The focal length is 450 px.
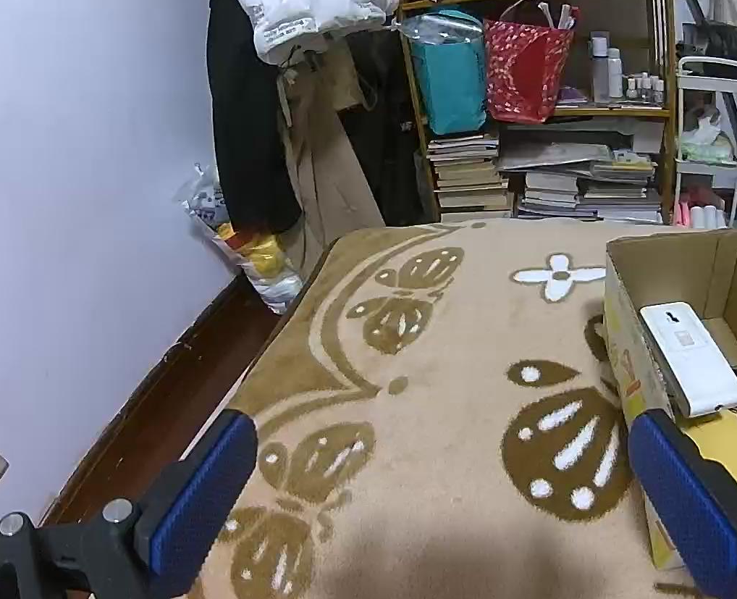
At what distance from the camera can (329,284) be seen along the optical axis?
63.4cm

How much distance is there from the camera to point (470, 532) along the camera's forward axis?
0.945ft

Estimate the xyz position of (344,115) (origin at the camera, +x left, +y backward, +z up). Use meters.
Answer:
(0.081, -1.183, 0.513)

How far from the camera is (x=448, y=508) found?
0.309 m

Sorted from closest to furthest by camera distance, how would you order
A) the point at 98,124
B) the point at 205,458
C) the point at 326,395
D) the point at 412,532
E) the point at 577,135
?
the point at 205,458, the point at 412,532, the point at 326,395, the point at 98,124, the point at 577,135

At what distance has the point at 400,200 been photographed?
1.335 metres

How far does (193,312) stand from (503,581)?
4.017 ft

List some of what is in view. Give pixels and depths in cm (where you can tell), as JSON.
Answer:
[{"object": "wooden shelf", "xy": [660, 51]}, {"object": "white cart", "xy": [714, 131], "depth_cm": 86.0}, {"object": "wall", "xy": [52, 102]}]

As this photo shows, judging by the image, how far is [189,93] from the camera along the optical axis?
1.142 m

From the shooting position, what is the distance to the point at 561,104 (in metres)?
1.019

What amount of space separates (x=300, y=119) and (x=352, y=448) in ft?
3.042

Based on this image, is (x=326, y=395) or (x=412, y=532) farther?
(x=326, y=395)

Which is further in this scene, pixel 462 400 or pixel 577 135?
pixel 577 135

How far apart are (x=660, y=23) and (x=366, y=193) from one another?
39.03 inches

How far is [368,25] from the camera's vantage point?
85.5 centimetres

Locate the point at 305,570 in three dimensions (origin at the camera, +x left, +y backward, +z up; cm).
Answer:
(5.6, -29.7, -20.6)

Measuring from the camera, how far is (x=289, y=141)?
110.1cm
